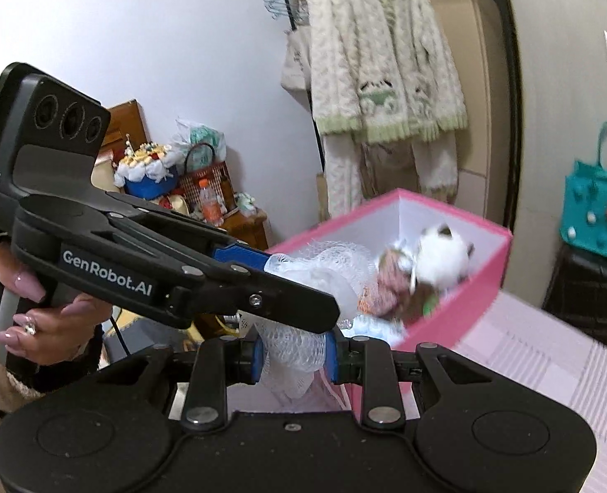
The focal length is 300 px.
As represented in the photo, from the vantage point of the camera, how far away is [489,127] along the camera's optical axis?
937mm

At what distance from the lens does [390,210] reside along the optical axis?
47.6 centimetres

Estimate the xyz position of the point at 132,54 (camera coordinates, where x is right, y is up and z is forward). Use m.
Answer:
(-0.684, 0.797, 0.934)

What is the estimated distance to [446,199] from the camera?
113.7 centimetres

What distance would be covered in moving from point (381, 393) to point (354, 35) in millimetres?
932

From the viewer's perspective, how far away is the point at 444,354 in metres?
0.084

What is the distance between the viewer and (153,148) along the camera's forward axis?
40.22 inches

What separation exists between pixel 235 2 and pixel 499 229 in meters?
1.389

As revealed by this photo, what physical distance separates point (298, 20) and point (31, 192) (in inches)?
55.44

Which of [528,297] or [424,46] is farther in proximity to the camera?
[528,297]

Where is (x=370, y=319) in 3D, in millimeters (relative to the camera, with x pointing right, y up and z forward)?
(84, -91, 374)

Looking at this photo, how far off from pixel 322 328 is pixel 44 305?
144 mm

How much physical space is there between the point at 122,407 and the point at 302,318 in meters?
0.078

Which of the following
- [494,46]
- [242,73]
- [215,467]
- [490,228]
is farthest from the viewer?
[242,73]

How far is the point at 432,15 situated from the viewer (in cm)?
75.8

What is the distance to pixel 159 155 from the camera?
999mm

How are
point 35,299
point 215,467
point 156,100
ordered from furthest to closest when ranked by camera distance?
point 156,100 → point 35,299 → point 215,467

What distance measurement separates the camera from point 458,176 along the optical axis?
1160 mm

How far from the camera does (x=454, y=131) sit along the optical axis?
1.066 meters

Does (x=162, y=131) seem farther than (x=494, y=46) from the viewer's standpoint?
Yes

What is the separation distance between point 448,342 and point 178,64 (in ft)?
4.391

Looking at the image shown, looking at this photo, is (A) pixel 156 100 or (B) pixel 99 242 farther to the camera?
(A) pixel 156 100

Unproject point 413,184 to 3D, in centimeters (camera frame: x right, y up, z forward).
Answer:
(52.0, 29.3, 137.1)
